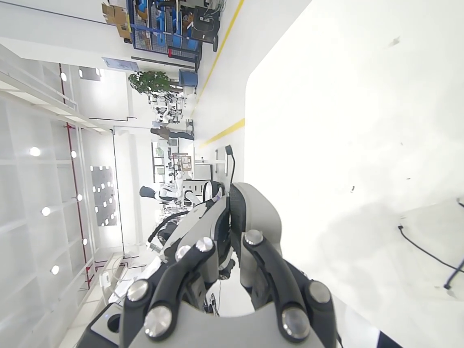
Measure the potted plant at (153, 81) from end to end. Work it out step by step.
Actual span ≈ 107.5 cm
Endpoints: (130, 83), (172, 81)
Apparent span = √((172 − 130)² + (83 − 81)²) = 42 px
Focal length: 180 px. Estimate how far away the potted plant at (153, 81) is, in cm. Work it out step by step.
Distance = focal length × actual span ÷ apparent span = 180 × 107.5 ÷ 42 = 460.7 cm
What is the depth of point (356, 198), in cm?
30.3
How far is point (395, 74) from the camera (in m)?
0.245
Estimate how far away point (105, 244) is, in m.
6.658
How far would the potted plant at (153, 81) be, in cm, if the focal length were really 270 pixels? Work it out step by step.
Distance = focal length × actual span ÷ apparent span = 270 × 107.5 ÷ 42 = 691.1 cm
